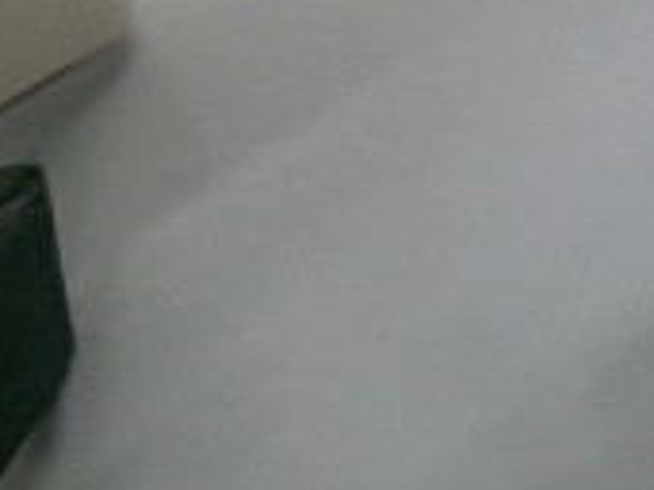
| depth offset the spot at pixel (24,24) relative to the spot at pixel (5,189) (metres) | 0.02 |
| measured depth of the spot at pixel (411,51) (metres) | 0.11 |
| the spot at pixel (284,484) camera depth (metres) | 0.09 |
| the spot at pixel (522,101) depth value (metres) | 0.11 |
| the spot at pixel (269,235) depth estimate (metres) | 0.10 |
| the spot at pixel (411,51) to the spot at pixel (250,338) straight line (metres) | 0.04 |
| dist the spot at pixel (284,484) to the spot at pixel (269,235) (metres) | 0.03 |
